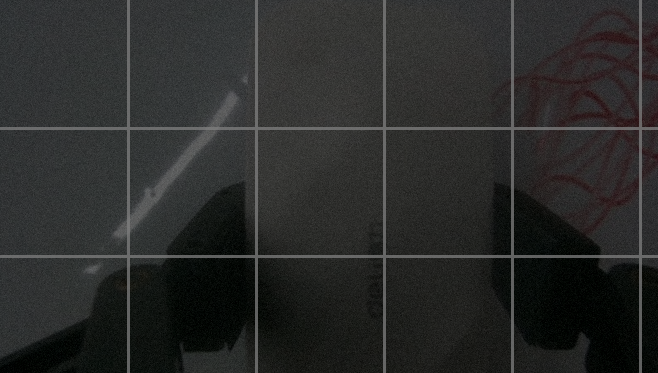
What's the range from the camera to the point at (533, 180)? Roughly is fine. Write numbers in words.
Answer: Twelve centimetres.
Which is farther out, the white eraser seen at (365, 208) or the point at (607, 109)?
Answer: The point at (607, 109).
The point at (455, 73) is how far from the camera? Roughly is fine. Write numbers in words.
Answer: Nine centimetres.
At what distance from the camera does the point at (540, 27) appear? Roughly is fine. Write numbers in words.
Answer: Twelve centimetres.
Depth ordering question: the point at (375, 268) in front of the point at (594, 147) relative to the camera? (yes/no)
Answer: Yes.
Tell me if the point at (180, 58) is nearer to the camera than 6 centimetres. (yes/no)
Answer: No.
